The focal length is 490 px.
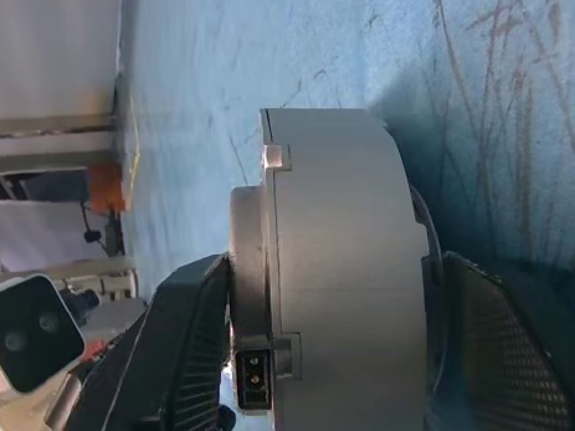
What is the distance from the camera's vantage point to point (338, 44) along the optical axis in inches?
6.11

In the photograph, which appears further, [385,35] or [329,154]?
[385,35]

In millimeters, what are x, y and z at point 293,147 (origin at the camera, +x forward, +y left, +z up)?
(104, -1, 14)

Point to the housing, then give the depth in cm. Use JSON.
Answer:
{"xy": [340, 301], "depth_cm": 8.8}

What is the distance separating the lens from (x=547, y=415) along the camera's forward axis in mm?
67

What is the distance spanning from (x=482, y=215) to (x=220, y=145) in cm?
21.4

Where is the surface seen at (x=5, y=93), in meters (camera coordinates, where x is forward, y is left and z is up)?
(0.885, 0.522, 0.225)

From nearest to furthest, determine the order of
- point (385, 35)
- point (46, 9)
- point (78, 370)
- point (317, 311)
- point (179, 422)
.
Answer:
point (179, 422), point (317, 311), point (385, 35), point (78, 370), point (46, 9)

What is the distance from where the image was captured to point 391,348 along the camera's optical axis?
88 millimetres

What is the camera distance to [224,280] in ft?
0.318

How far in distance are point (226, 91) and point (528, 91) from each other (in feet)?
0.674

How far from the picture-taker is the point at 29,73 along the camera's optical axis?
0.849m

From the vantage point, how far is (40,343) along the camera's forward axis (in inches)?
7.64

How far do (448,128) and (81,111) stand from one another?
998 mm

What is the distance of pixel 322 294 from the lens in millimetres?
89

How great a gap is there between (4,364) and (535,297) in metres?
0.184

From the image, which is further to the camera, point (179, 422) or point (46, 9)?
point (46, 9)

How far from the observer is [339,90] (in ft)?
0.518
